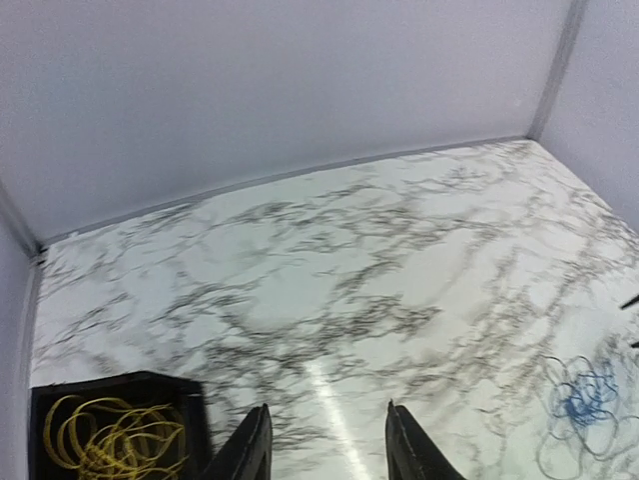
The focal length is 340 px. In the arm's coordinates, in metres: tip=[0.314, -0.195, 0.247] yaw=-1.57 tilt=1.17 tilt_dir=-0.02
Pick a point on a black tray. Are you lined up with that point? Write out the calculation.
Black tray: at (141, 389)
Where the gripper would land, going straight down: (318, 474)
Error right in the image ≈ -0.167 m
Error up in the image ≈ 0.057 m
Image right, in the arm's axes = (cos(yaw), sin(yaw)) = (cos(-1.57), sin(-1.57)) = (0.001, -1.000)
Image up, in the arm's axes = (-sin(yaw), cos(yaw)) = (1.000, 0.001)
Move = error right · image right + error up · image up = -0.167 · (0.001, -1.000) + 0.057 · (1.000, 0.001) = (0.057, 0.167) m
New position = tip + move = (0.314, -0.195) + (0.057, 0.167) = (0.371, -0.028) m
Distance to move = √(0.057² + 0.167²) = 0.176 m
Lined up (within 0.02 m)? 0.176 ≥ 0.02, so no
